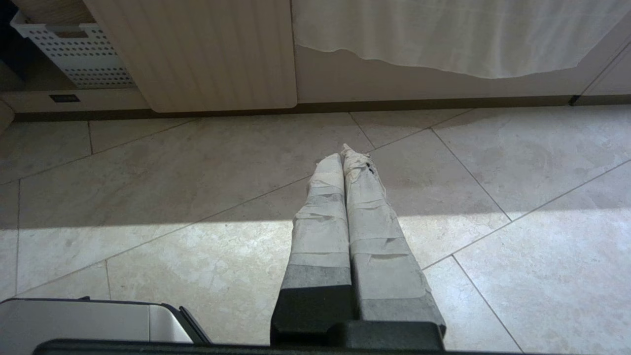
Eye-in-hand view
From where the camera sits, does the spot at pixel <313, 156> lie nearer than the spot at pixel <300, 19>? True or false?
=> false
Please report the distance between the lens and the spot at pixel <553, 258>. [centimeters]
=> About 69.2 cm from the camera.
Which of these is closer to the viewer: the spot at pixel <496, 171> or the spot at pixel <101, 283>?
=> That would be the spot at pixel <101, 283>.
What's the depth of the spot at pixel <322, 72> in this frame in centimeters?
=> The camera is 80.1 cm from the spot at pixel <322, 72>.
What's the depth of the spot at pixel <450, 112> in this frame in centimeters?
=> Maybe 92.1 cm.
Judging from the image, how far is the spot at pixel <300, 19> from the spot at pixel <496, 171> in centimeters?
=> About 61.4 cm.
